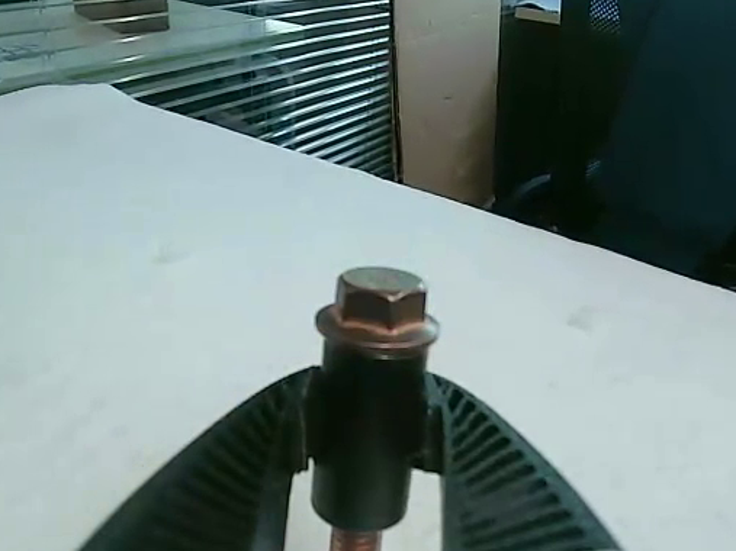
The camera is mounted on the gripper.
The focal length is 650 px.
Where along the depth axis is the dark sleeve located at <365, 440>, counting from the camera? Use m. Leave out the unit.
0.119

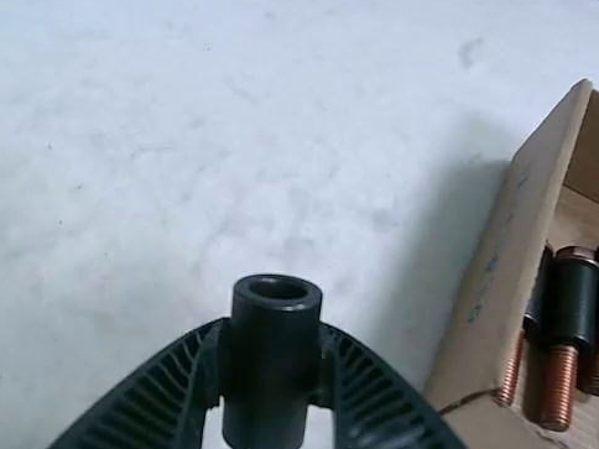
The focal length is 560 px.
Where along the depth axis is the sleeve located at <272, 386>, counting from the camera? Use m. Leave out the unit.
0.119

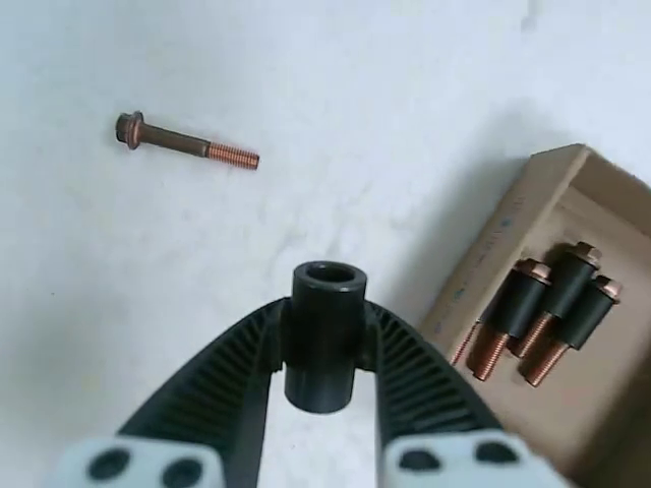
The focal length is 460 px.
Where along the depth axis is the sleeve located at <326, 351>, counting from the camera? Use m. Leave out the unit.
0.122

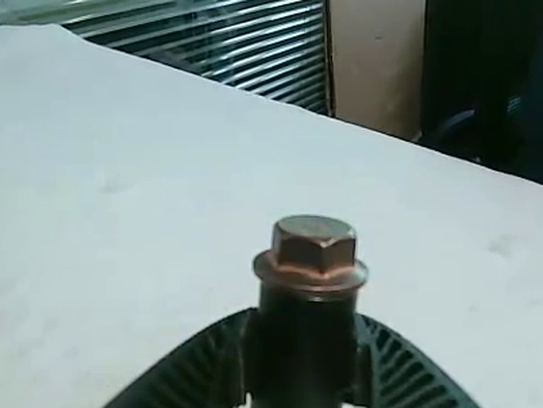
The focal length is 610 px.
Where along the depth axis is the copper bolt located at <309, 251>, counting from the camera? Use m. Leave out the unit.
0.115

